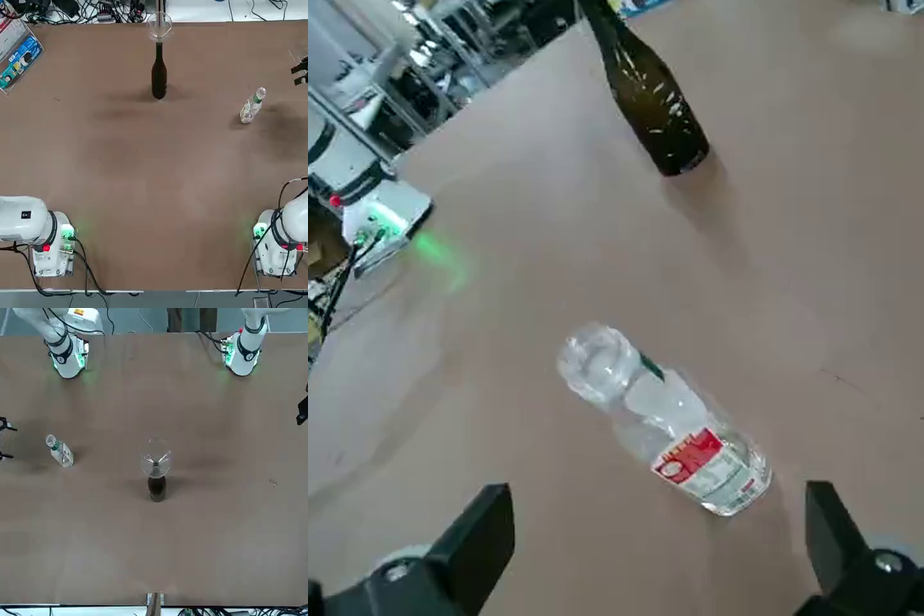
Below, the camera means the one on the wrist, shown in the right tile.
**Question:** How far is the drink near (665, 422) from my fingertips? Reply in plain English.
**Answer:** The fingertips are 14.2 centimetres from the drink near (665, 422).

